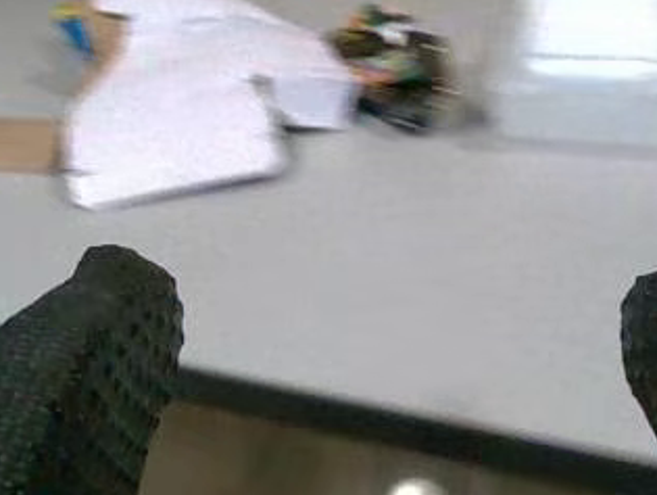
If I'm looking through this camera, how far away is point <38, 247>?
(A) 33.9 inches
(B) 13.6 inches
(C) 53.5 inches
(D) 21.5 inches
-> B
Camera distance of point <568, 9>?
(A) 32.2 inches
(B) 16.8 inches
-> B
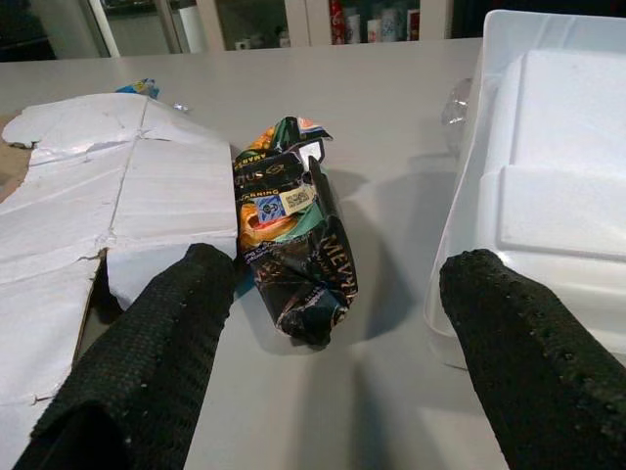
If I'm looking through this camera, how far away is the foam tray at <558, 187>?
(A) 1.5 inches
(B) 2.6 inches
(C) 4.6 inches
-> C
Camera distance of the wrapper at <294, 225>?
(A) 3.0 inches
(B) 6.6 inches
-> B
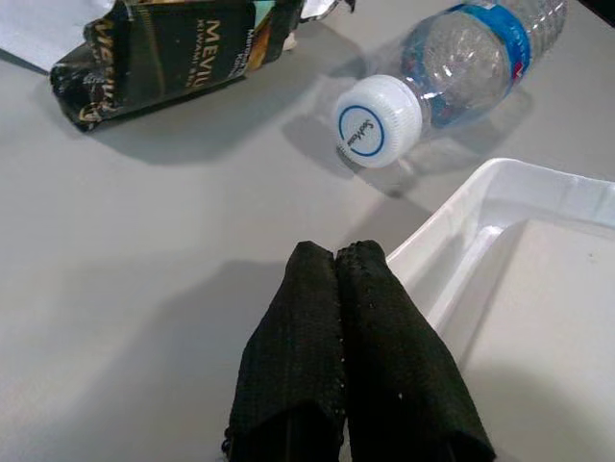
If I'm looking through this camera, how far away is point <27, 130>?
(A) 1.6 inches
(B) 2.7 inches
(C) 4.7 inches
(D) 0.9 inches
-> C
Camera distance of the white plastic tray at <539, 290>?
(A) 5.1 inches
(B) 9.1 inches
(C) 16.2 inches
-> A
